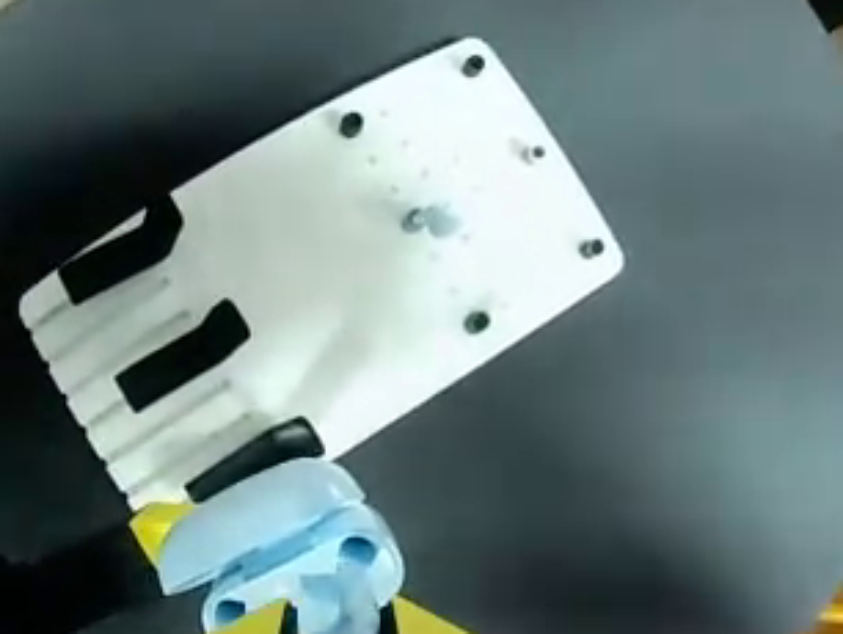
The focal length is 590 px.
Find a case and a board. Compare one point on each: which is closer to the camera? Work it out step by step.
Case: pixel (290, 541), depth ≈ 12.5 cm
Board: pixel (392, 304), depth ≈ 29.0 cm
Comparison: 12.5 < 29.0
Answer: case
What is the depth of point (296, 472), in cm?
12.3
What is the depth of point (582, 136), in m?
0.30
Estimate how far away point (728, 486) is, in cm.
32.5
